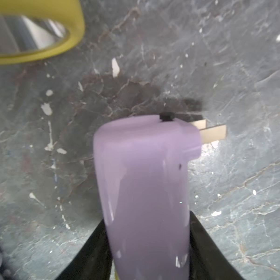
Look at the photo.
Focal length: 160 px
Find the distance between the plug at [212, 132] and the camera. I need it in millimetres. Estimated at 78mm.
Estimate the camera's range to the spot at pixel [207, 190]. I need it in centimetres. 9.1cm.
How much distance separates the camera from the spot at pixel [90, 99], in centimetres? 7.2cm or so.
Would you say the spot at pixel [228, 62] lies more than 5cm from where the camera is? Yes
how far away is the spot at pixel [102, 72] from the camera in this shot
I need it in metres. 0.068m or so.
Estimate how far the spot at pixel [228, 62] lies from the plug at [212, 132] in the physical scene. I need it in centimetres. 3.1cm or so.
